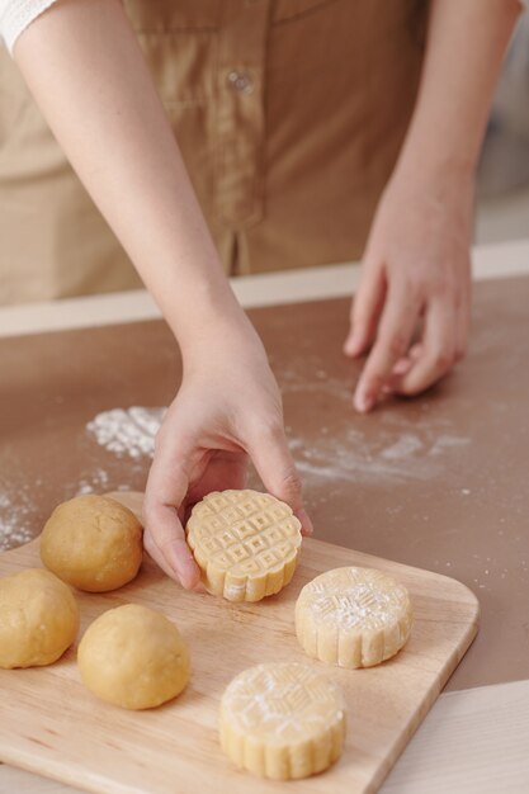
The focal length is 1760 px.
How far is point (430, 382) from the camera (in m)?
1.224
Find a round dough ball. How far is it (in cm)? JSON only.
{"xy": [133, 657], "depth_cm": 91.3}
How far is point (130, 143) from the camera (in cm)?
107.8
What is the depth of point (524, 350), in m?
1.266
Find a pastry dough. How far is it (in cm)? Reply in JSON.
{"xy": [282, 721], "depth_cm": 87.6}
